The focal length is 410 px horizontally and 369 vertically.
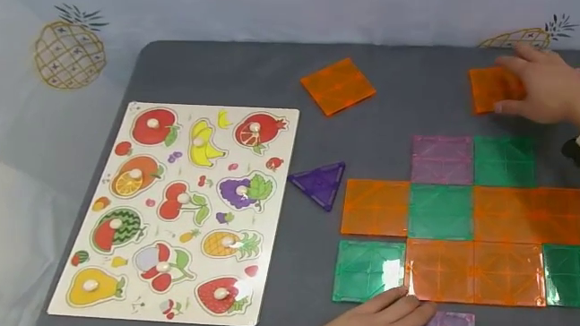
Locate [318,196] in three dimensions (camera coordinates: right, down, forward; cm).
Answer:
(3.3, 4.4, 48.9)

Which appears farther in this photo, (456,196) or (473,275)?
(456,196)

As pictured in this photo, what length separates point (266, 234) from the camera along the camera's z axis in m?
0.49

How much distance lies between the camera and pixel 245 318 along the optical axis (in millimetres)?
442

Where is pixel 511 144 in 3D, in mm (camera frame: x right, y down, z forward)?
(268, -30, 469)

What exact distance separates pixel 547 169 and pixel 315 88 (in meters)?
0.32

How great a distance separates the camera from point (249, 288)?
459 millimetres

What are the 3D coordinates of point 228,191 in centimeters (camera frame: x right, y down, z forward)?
(-7.0, 3.9, 52.6)

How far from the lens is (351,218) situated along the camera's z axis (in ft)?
1.53

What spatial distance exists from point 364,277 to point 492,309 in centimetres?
14.0

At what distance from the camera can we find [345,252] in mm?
447

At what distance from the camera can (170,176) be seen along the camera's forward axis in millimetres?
556

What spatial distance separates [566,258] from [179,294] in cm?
42.2

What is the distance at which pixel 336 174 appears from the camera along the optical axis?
1.652 ft

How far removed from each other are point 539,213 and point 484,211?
0.06 metres

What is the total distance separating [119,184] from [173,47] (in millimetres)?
242

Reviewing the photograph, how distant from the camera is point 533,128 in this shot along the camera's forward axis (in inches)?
18.70

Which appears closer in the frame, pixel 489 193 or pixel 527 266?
pixel 527 266

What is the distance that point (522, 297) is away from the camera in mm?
372

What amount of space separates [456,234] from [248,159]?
0.894ft

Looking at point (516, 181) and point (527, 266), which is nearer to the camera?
point (527, 266)
